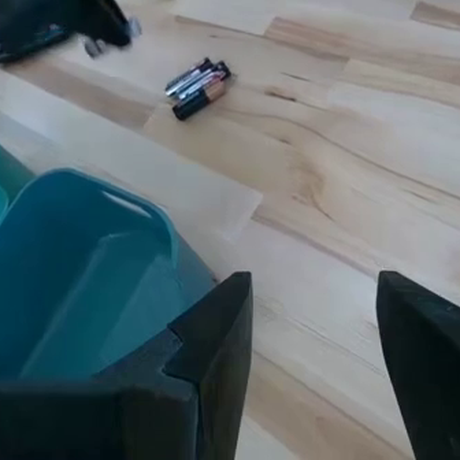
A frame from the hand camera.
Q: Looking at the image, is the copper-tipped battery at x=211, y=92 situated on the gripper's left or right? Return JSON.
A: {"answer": "left"}
